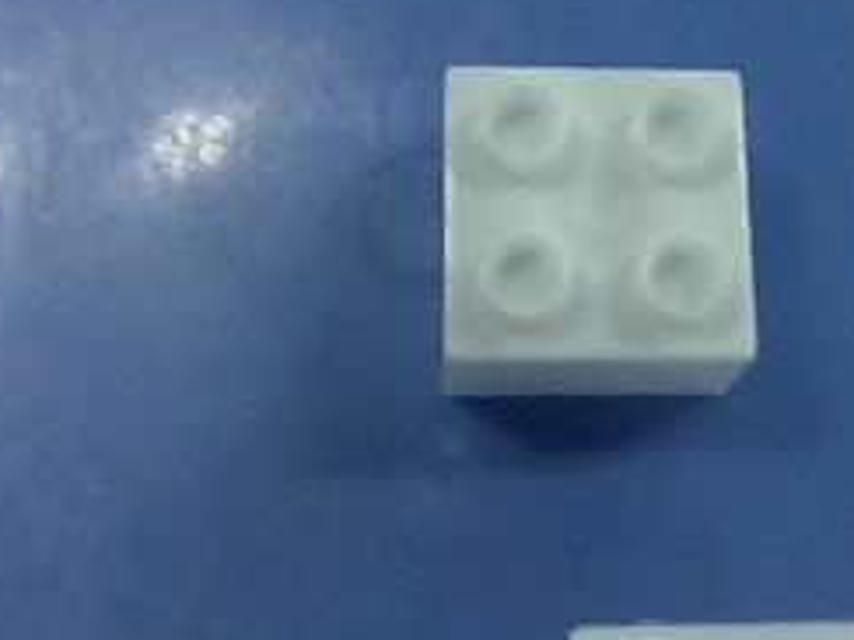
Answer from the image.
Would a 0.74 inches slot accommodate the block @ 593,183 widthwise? No
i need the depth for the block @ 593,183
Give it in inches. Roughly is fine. 7 inches, roughly.
